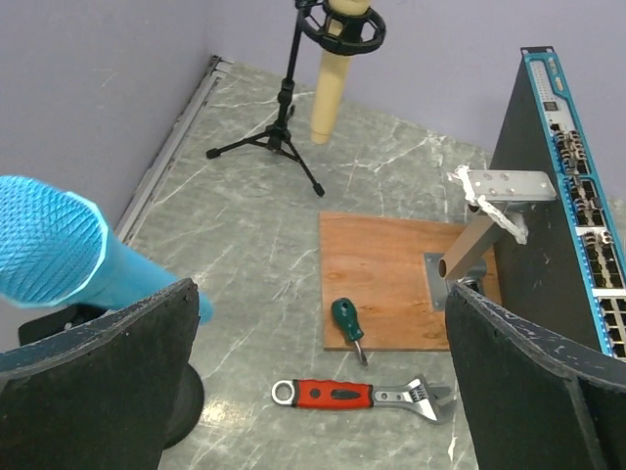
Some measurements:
> Which of the point at 442,375 and the point at 319,191 is at the greater distance from the camera?
the point at 319,191
> If I'm looking through this camera, how far away is the point at 526,301, in inches?
around 21.4 inches
> For the point at 160,74 and the point at 215,434, whose distance to the camera is larger?
the point at 160,74
> Range to the point at 141,105, in inches?
around 24.1 inches
